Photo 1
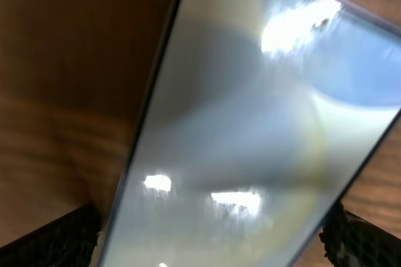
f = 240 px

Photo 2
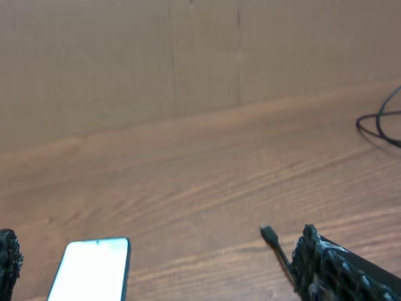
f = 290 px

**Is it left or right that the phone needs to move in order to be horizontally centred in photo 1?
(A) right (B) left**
B

